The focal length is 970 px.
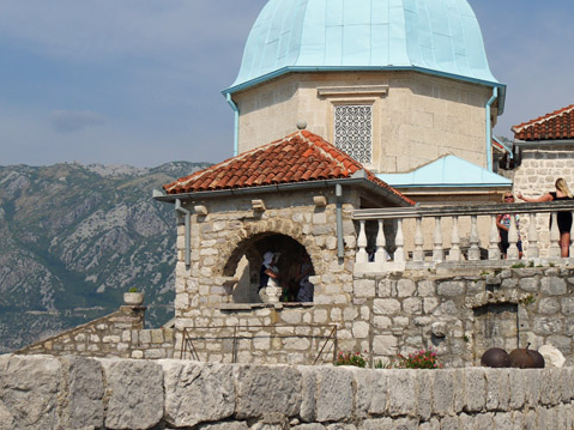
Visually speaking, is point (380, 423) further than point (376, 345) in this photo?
No

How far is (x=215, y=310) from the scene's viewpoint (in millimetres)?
16369

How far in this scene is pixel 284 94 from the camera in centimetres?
2210

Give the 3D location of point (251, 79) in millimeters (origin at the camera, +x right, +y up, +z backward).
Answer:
(-840, 3176, -22689)

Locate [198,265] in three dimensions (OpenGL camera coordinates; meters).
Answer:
(-1.50, -0.85, -16.55)

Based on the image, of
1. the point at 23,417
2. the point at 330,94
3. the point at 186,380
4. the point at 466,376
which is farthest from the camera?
the point at 330,94

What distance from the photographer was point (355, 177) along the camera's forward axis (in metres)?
14.9

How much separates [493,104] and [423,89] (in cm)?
283

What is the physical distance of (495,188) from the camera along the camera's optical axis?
2072 centimetres

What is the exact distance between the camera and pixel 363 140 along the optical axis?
70.7ft

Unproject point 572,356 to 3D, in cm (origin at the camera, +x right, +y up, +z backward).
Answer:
(418, -207, -1405)

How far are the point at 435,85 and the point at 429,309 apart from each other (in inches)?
327

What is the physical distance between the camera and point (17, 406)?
300 centimetres

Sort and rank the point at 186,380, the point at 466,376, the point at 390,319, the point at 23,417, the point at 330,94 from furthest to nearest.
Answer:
the point at 330,94, the point at 390,319, the point at 466,376, the point at 186,380, the point at 23,417

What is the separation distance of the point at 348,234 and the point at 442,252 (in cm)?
151

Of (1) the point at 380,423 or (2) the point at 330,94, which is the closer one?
(1) the point at 380,423

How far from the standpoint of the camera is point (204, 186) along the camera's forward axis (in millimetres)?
16278

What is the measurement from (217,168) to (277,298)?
2.66 meters

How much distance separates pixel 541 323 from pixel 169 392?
11522 millimetres

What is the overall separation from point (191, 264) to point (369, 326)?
11.2 ft

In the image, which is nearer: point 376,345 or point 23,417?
point 23,417

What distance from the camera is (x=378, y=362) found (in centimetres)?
1483

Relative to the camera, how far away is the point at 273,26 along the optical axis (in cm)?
2323
